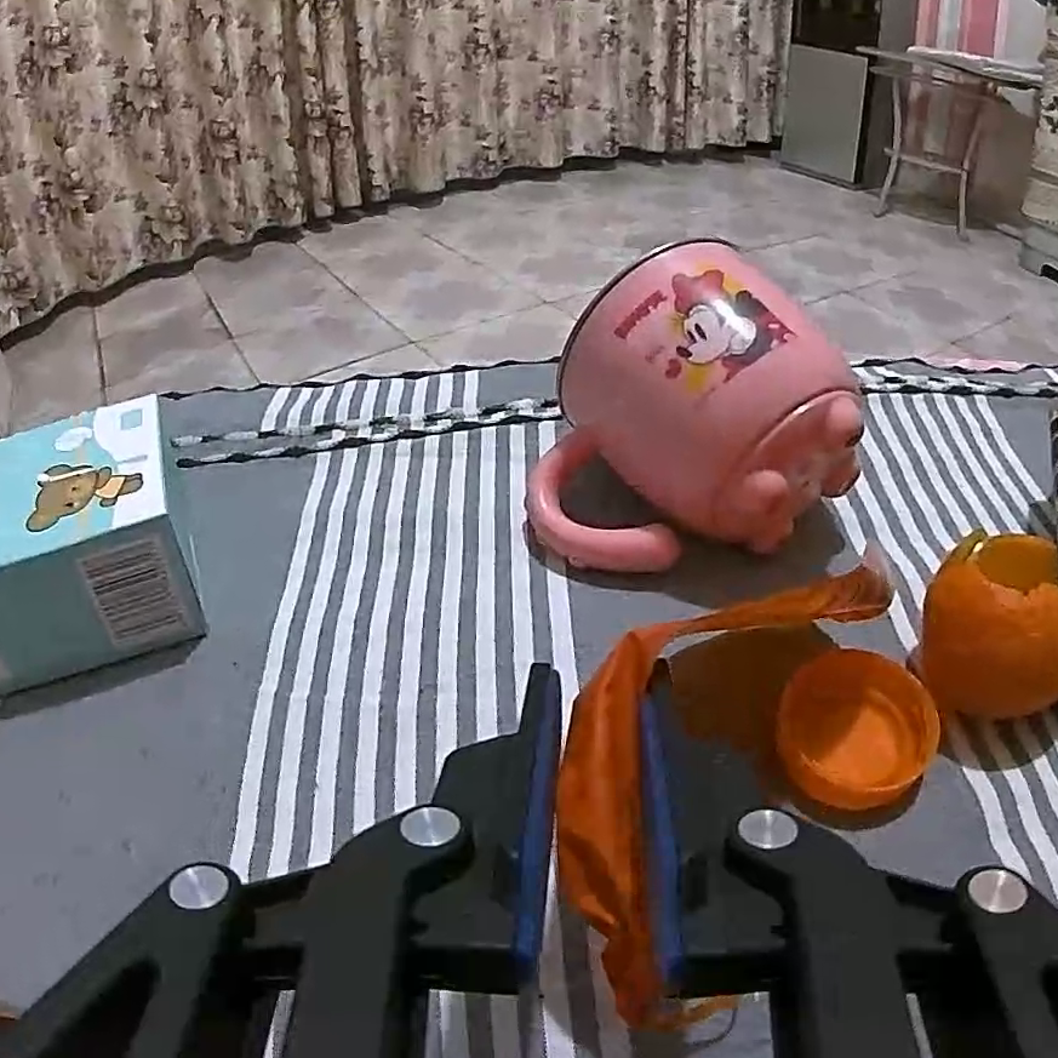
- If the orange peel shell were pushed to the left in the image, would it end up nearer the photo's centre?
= yes
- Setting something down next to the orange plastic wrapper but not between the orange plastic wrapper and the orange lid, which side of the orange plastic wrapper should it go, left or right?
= left
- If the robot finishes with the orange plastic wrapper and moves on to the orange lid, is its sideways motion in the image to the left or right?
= right
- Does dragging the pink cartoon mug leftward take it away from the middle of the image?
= no
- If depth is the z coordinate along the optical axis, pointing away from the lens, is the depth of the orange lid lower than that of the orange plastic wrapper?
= no
